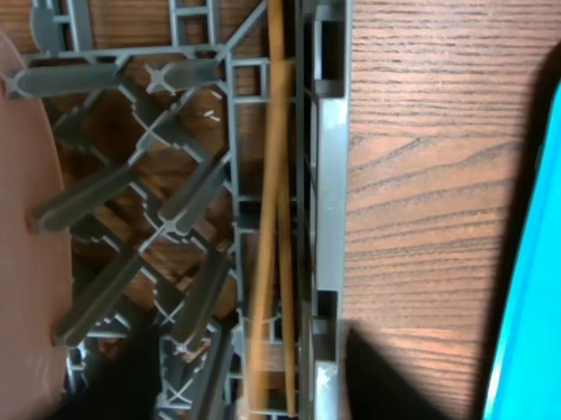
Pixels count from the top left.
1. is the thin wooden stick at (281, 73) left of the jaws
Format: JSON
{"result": false}
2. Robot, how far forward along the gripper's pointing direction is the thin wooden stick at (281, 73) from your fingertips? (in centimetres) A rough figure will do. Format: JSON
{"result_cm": 13}
